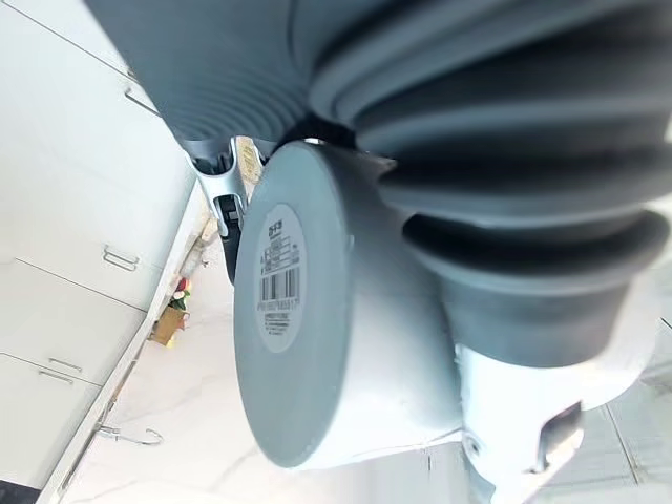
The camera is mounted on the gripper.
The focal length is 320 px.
- Figure out whether the surface at (557, 351) or the surface at (20, 299) is nearer the camera.
[A] the surface at (20, 299)
[B] the surface at (557, 351)
- B
- Figure out whether the surface at (179, 28) or the surface at (246, 104) is nearer the camera.
[A] the surface at (246, 104)
[B] the surface at (179, 28)
- B
- The surface at (564, 393) closer than 20cm to the lens?
[A] No
[B] Yes
- B
- Estimate the distance from the camera to the surface at (457, 324).
[A] 14cm
[B] 7cm
[C] 27cm
[D] 4cm
- B
- How far into the scene is the surface at (217, 36), counting from the camera?
[A] 10cm
[B] 17cm
[C] 4cm
[D] 6cm
- D
